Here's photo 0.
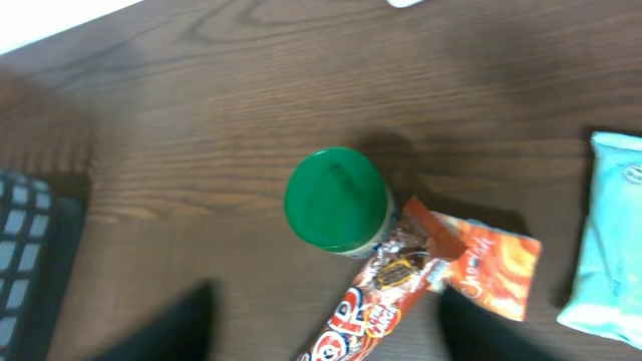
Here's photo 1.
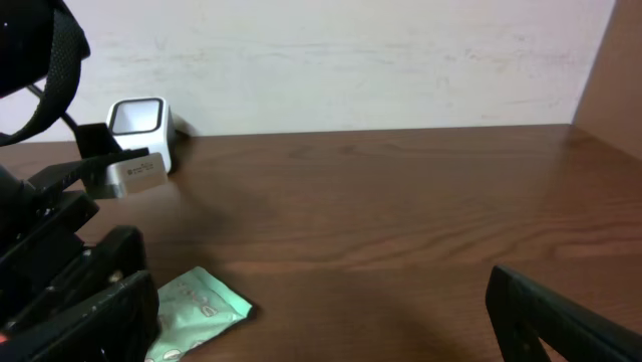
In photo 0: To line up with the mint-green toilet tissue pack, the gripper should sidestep right.
